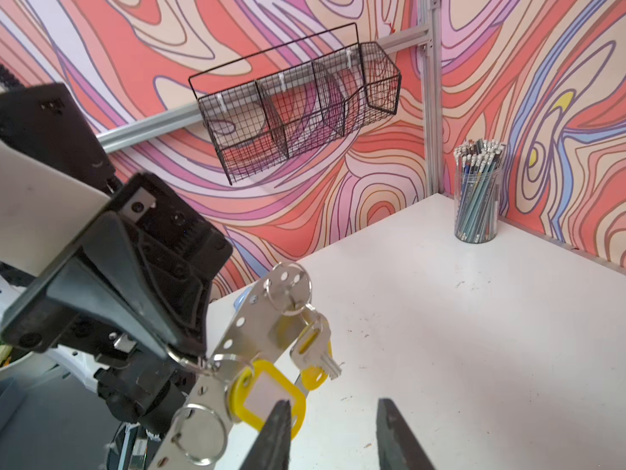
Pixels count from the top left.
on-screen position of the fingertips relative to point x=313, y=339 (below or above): below
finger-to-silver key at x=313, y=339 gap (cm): 3.9
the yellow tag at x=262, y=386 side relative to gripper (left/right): left
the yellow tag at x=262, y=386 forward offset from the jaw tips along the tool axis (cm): 2.5
